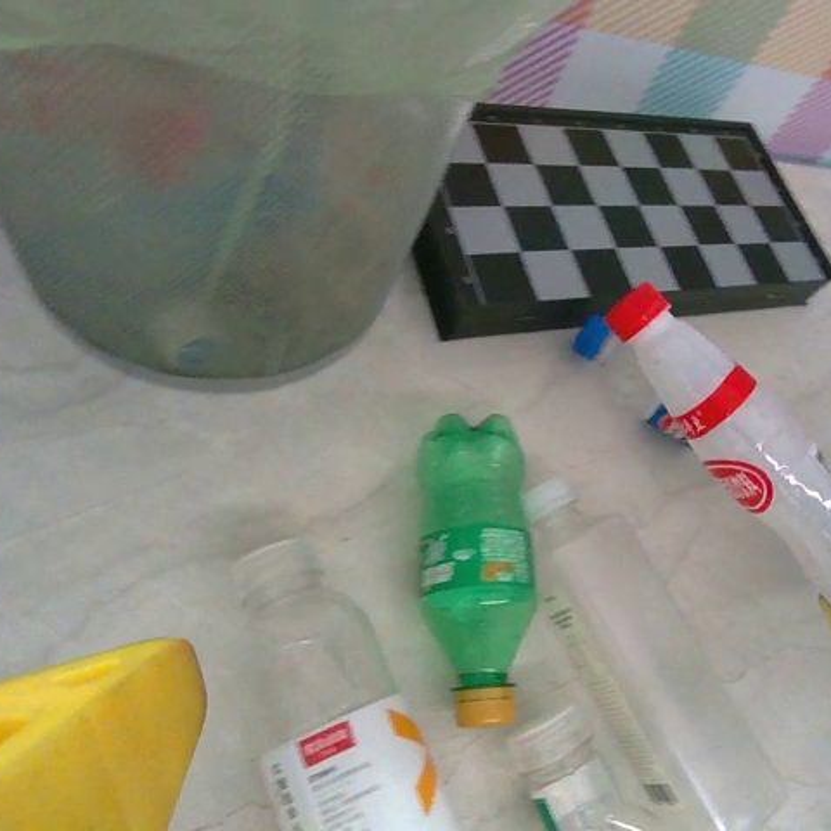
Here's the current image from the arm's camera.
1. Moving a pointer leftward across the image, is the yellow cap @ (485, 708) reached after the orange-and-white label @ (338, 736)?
No
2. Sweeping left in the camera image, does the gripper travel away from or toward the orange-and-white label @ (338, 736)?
Toward
